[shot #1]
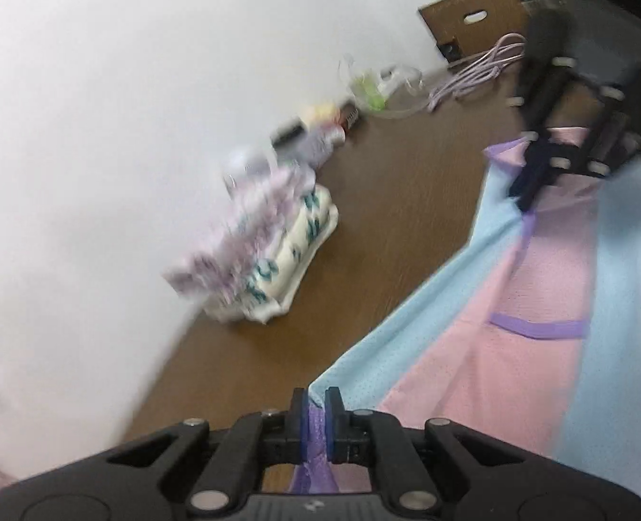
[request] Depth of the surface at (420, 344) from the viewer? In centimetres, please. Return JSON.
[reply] {"value_cm": 20.6}
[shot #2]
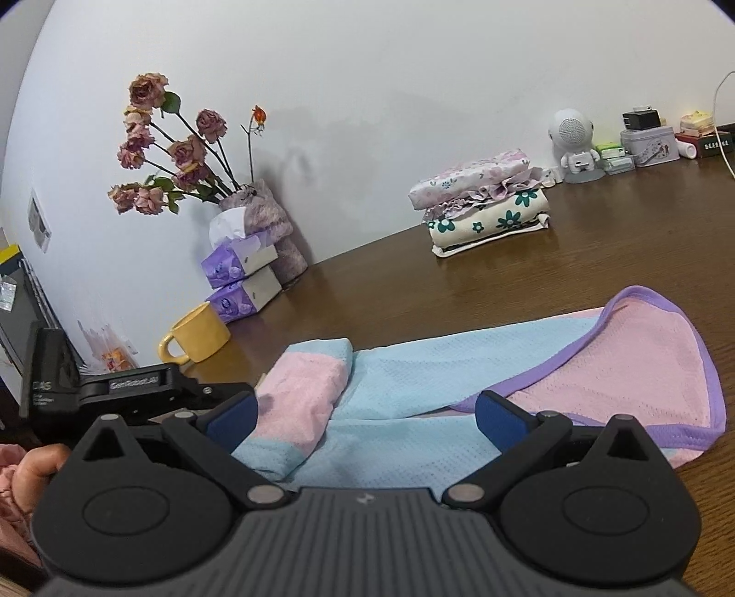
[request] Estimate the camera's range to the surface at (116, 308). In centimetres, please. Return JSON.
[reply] {"value_cm": 137.4}
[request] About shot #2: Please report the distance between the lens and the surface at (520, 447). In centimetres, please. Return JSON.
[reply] {"value_cm": 7.1}
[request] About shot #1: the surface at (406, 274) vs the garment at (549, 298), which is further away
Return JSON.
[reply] {"value": "surface at (406, 274)"}
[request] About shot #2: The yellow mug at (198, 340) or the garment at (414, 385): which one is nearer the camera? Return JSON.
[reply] {"value": "garment"}
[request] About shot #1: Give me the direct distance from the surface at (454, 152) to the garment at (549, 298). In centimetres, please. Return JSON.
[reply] {"value_cm": 26.9}
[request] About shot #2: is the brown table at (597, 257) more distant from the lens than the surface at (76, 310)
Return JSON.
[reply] {"value": false}
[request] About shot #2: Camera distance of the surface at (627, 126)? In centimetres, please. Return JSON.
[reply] {"value_cm": 43.3}
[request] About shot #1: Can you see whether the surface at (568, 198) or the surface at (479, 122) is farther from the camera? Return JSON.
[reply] {"value": "surface at (479, 122)"}
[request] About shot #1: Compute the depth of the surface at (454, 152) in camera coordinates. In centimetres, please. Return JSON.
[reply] {"value_cm": 39.6}
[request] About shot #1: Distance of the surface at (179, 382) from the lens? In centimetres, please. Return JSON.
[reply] {"value_cm": 40.3}
